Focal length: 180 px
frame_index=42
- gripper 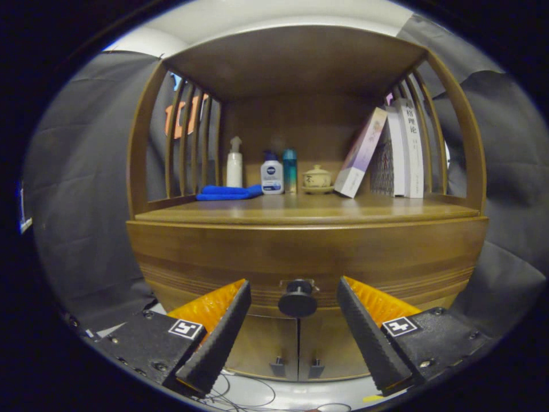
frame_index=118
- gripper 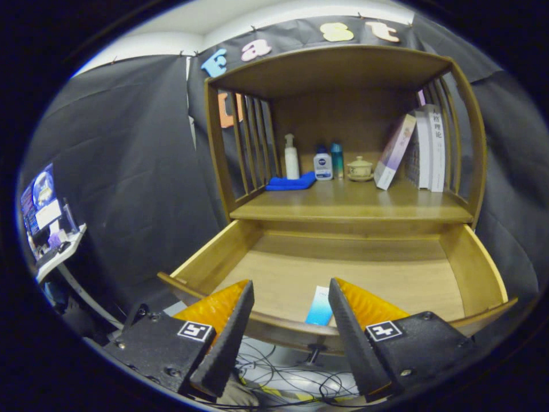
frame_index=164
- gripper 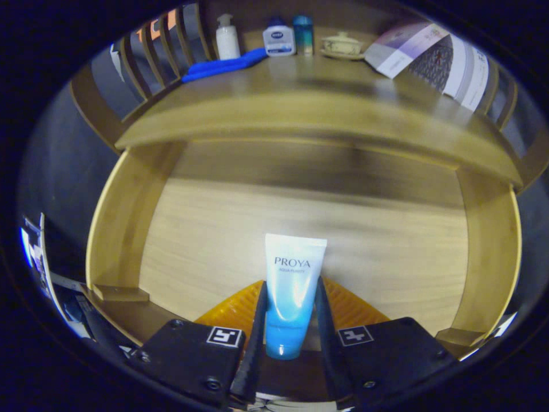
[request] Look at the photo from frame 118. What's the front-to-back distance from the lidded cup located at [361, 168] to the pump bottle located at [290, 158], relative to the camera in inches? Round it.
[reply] about 5 in
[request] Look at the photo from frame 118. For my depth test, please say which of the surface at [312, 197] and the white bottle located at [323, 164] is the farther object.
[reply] the white bottle located at [323, 164]
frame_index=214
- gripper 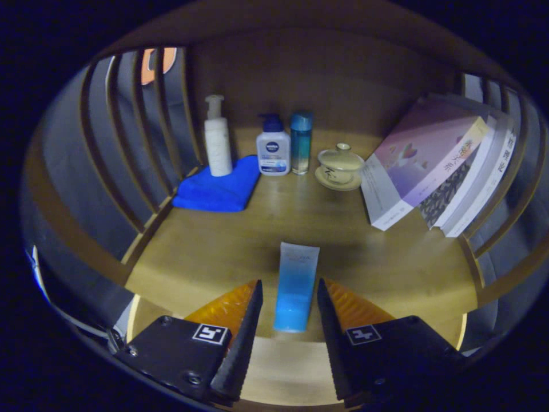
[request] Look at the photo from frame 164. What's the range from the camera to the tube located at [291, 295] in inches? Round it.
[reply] about 5 in
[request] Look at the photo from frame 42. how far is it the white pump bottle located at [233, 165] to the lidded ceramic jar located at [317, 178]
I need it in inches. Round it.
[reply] about 9 in
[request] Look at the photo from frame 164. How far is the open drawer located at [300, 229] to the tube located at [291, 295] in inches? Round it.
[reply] about 4 in
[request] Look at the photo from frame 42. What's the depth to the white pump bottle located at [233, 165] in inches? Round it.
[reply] about 20 in
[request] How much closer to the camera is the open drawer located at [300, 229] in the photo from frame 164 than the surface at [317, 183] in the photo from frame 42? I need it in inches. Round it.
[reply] 9 in
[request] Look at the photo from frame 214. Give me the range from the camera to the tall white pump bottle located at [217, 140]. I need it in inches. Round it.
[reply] about 12 in
